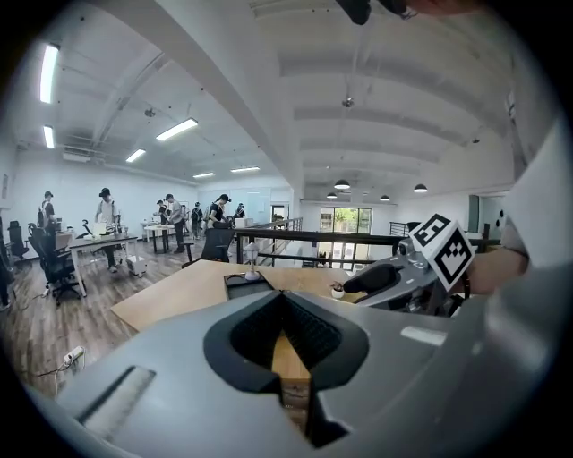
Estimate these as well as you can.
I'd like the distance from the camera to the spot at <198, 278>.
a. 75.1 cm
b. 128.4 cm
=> a. 75.1 cm
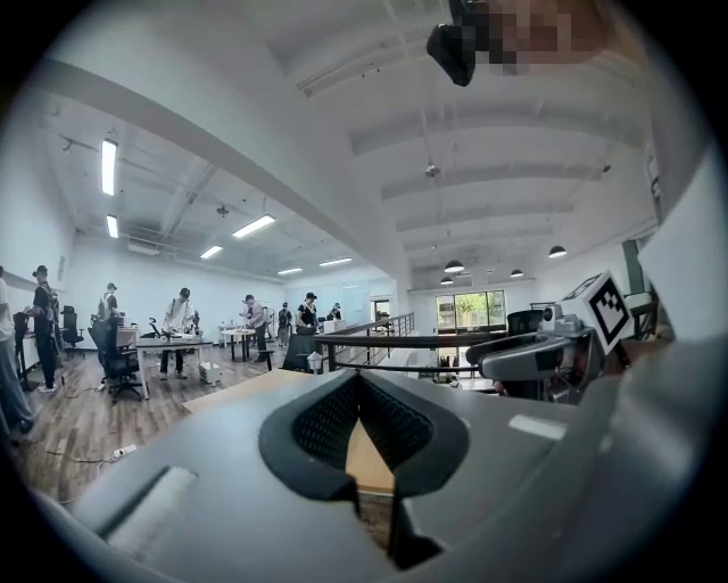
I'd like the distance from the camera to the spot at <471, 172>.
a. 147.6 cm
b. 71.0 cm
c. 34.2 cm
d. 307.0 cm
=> d. 307.0 cm
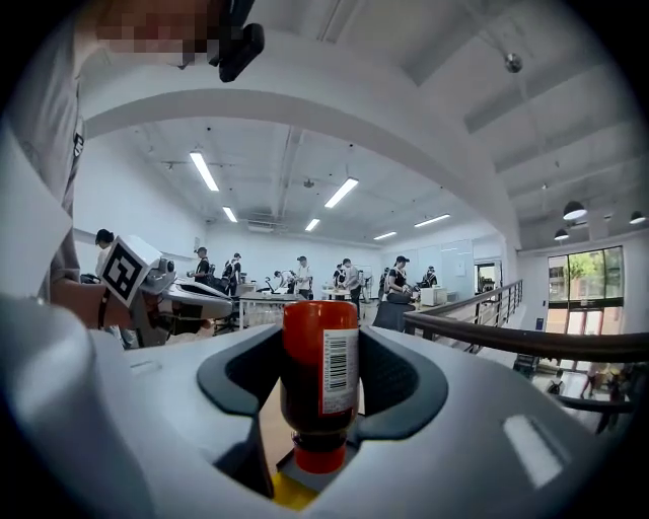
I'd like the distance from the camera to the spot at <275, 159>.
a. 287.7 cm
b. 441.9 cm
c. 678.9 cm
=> a. 287.7 cm
